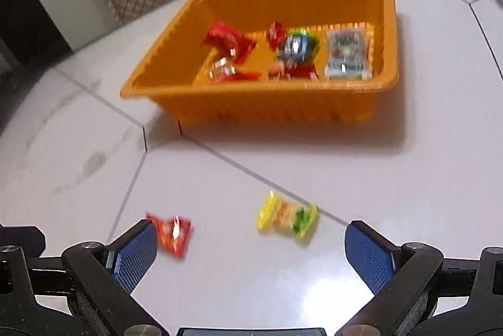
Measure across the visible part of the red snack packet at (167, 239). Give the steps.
Physical size: about 3.1 cm
Edges: (166, 253), (169, 217)
Size in the image = sqrt((169 - 166)^2 + (253 - 217)^2) = 36 px
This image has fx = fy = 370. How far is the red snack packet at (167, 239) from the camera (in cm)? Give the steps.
Depth = focal length * physical size / size in the image = 370 * 3.1 / 36 = 31.9 cm
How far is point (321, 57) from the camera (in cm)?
41.4
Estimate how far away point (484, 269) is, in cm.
7.2
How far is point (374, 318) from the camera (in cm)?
6.1
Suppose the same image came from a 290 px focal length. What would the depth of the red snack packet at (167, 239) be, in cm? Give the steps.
Depth = focal length * physical size / size in the image = 290 * 3.1 / 36 = 25.0 cm
